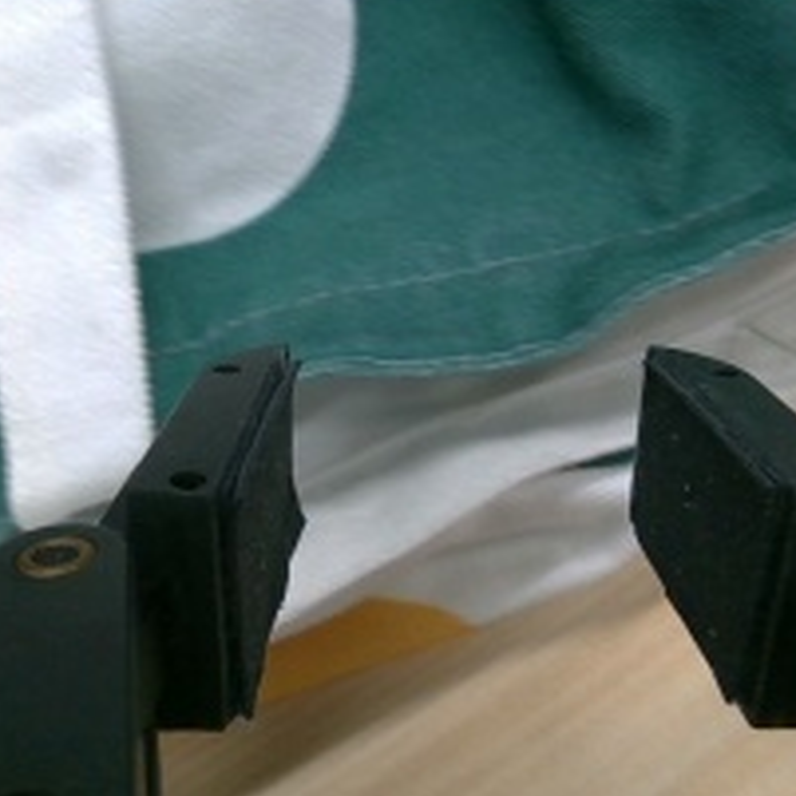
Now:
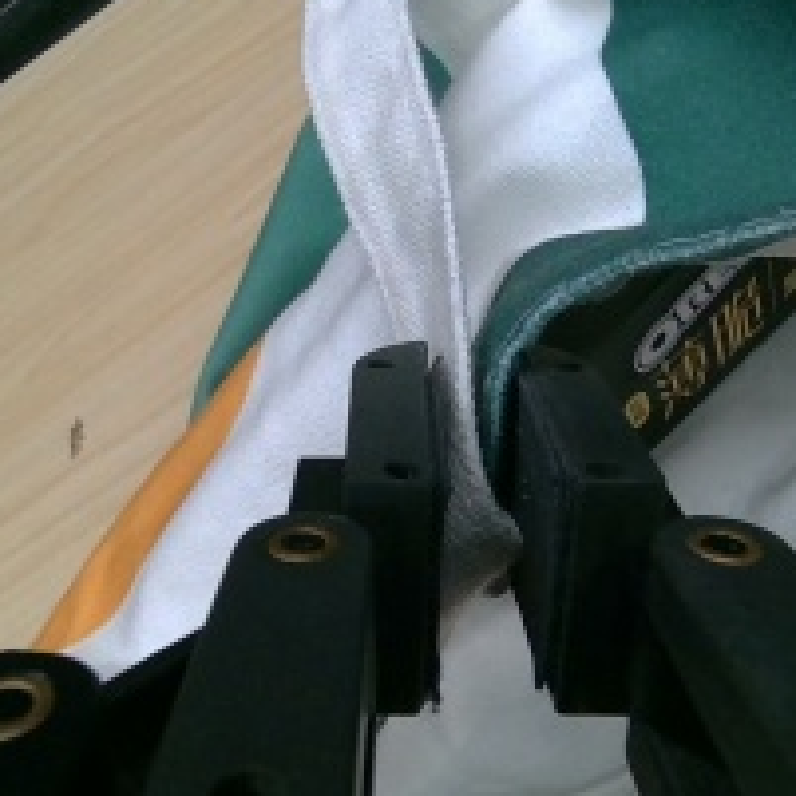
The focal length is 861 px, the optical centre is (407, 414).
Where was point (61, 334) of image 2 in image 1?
out of view
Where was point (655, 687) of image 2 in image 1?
on the gripper
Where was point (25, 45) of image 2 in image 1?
out of view
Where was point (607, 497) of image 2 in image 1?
on the gripper
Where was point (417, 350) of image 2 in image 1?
moved
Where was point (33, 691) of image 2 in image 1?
on the gripper
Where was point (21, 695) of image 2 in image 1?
on the gripper
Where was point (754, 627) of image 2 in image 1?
on the gripper
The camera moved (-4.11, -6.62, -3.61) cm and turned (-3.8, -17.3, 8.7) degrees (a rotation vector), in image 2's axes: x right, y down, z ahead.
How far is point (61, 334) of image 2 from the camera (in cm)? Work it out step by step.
Match in image 1: out of view, so can't triangulate
Estimated depth ≈ 33.1 cm
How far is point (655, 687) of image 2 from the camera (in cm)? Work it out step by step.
Match in image 1: it moves with the camera, so can't triangulate
Estimated depth ≈ 7.7 cm
